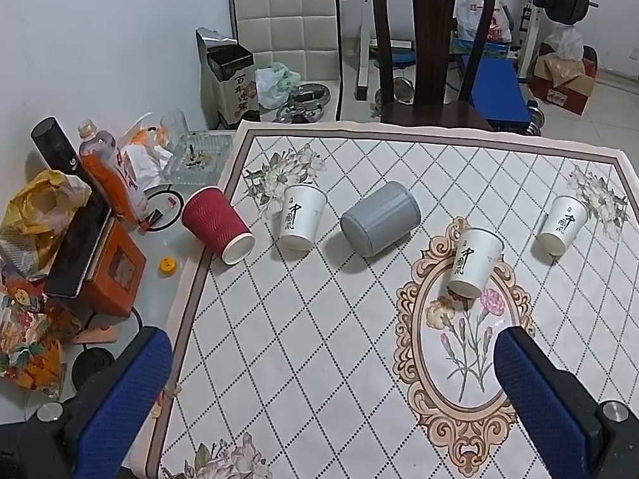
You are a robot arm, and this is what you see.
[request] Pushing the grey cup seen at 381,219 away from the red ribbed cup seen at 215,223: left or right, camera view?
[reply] right
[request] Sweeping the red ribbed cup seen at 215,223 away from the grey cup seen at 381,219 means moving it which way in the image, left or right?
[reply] left
